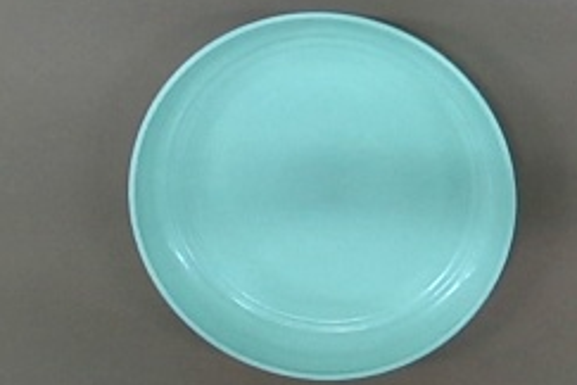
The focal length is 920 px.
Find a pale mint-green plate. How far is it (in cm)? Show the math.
Location: (326, 198)
Edges: (189, 63), (457, 332)
Apparent span = sqrt((457 - 189)^2 + (332 - 63)^2) = 380 px
True span ≈ 19.7 cm
Distance = focal length * true span / apparent span = 920 * 19.7 / 380 = 47.7 cm
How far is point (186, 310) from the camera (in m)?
0.487
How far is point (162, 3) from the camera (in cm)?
47.8
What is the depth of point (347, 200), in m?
0.492
